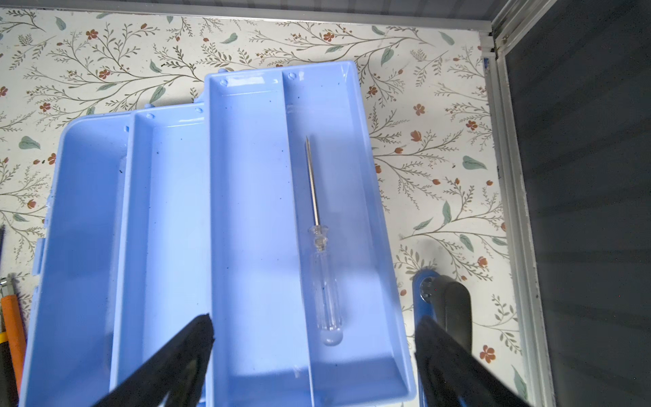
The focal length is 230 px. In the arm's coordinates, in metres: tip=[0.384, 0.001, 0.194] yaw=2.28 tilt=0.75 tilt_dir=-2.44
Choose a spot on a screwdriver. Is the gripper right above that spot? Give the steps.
Screwdriver: pixel (326, 297)
Where the gripper would land: (310, 304)
Gap right in the image: about 0.010 m
Gap up in the image: about 0.004 m
Image right, in the arm's axes = (cos(yaw), sin(yaw)) = (cos(2.28), sin(2.28)) = (-0.651, 0.759)
Image up, in the arm's axes = (-sin(yaw), cos(yaw)) = (-0.759, -0.651)
Move = gap right * image right + gap up * image up = 0.010 * (-0.651, 0.759) + 0.004 * (-0.759, -0.651) = (-0.010, 0.005) m
Goal = tip + move = (0.384, 0.001) + (-0.010, 0.005) = (0.374, 0.006) m
Distance to move = sqrt((-0.010)^2 + 0.005^2) = 0.011 m
Lined up (within 0.02 m)? 0.011 < 0.02, so yes
